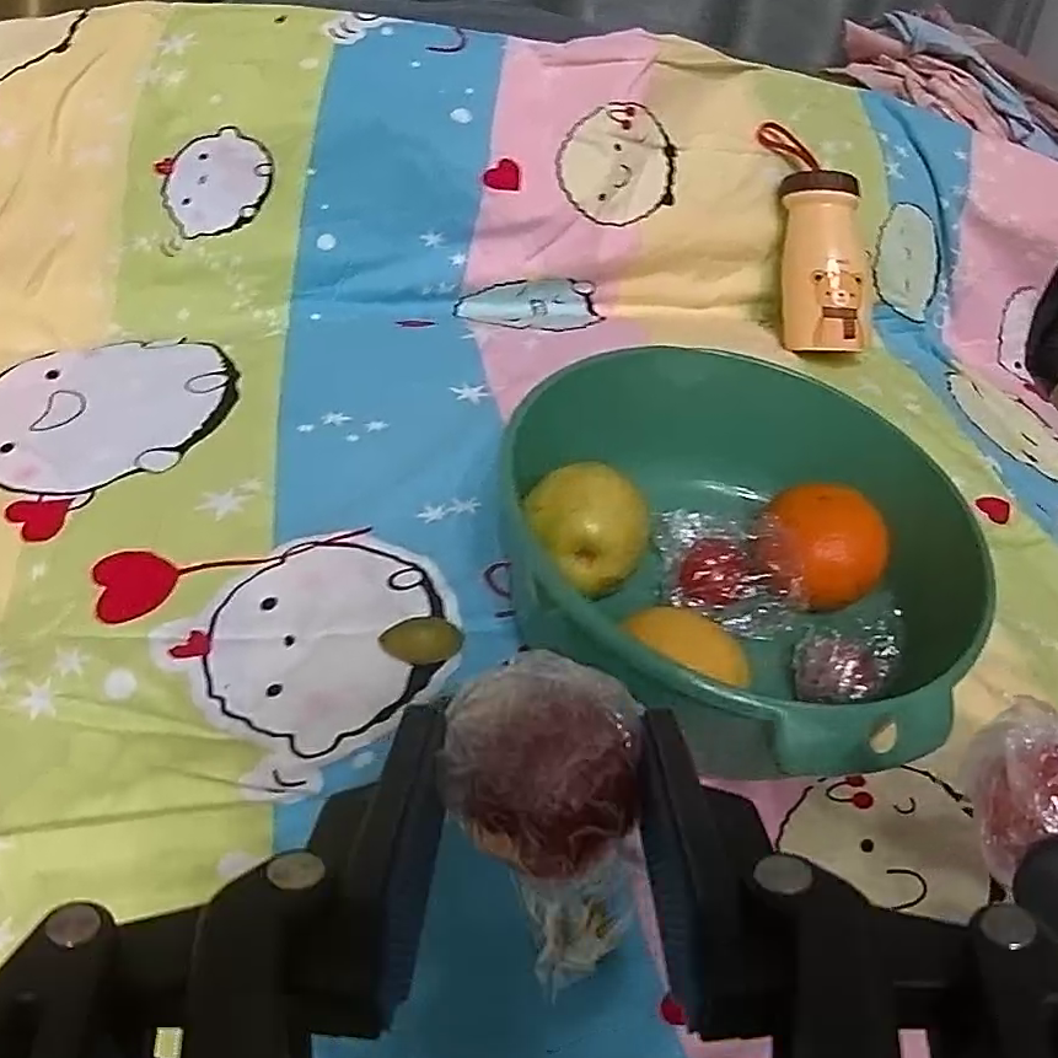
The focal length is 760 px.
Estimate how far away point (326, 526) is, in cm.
33.2
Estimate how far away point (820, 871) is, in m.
0.077
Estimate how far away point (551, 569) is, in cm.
23.6
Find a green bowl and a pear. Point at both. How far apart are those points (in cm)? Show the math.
Green bowl: at (941, 525), depth ≈ 30.8 cm
Pear: at (587, 509), depth ≈ 29.8 cm
Difference across the image ≈ 16.2 cm
Depth difference = 30.8 − 29.8 = 1.0 cm
Distance = √(difference across the image² + depth difference²) = √(16.2² + 1.0²) = 16.2 cm
